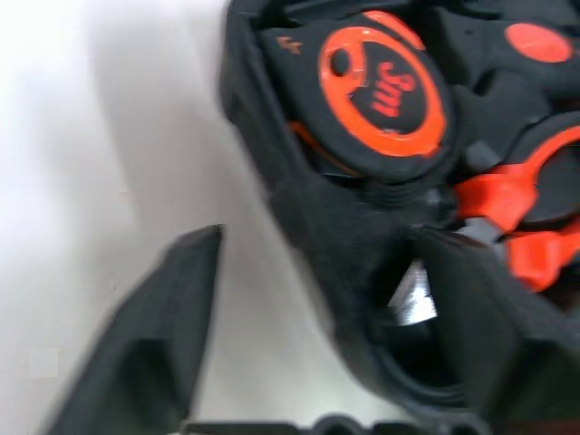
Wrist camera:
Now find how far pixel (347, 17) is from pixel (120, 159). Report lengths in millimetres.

87

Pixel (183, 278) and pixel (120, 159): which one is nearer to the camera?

pixel (183, 278)

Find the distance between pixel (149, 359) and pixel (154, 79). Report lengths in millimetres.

102

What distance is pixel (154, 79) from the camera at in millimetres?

128

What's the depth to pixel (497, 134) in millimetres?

123

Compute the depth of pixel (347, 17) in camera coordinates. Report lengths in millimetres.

114

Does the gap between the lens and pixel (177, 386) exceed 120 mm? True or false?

False.

